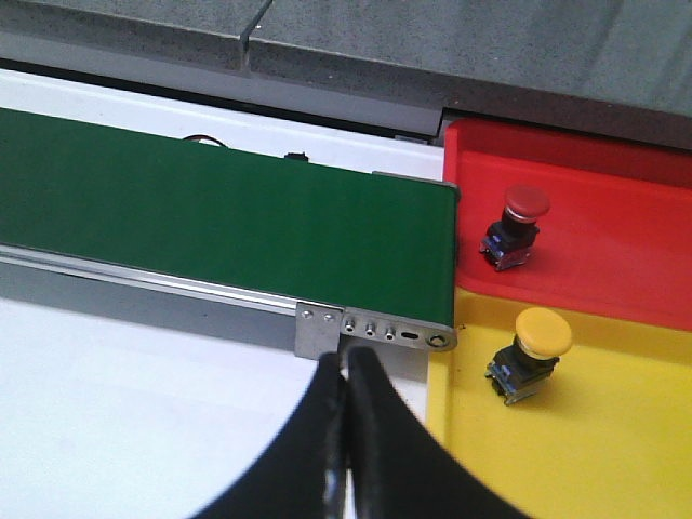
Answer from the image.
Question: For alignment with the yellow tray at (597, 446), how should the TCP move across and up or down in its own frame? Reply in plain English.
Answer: The gripper is lined up with the yellow tray at (597, 446) once it moves 17.9 cm to the right and 19.9 cm down.

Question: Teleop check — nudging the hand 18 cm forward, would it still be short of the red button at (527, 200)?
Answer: yes

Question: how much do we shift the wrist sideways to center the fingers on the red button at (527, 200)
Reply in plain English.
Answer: The side-to-side move that centers the gripper on the red button at (527, 200) is 14.9 cm to the right.

